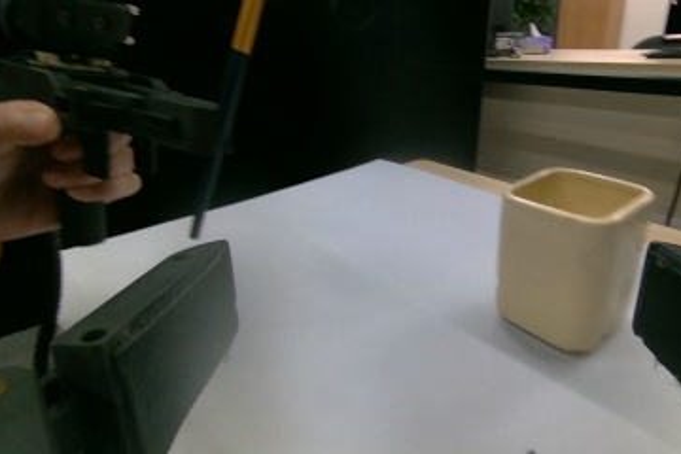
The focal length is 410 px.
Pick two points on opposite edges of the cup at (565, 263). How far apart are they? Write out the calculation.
True span ~ 13.3 cm
Edges: (551, 343), (583, 171)
Apparent span = sqrt((583 - 551)**2 + (343 - 171)**2) = 175 px
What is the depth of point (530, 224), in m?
0.28
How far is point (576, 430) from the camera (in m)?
0.24
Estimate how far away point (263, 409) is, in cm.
26.9
